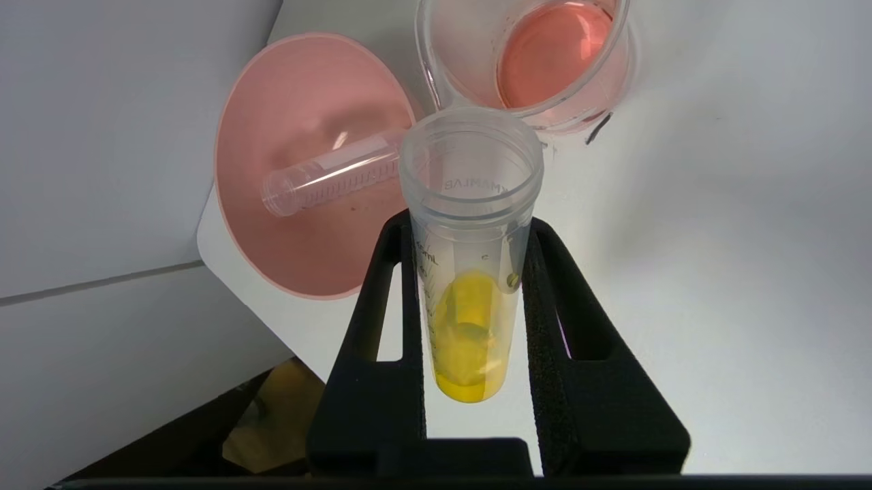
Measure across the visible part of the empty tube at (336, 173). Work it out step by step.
Physical size ≈ 3.1 cm
Edges: (329, 152), (345, 195)
Size in pixels = √((345 - 329)² + (195 - 152)²) = 46 px
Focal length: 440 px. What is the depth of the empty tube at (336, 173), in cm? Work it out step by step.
Distance = focal length × physical size / size in pixels = 440 × 3.1 / 46 = 29.7 cm
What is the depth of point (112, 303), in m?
0.38
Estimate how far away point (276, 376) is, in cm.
149.7
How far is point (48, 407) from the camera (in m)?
0.41
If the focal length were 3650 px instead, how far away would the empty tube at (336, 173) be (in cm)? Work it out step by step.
Distance = focal length × physical size / size in pixels = 3650 × 3.1 / 46 = 246.0 cm
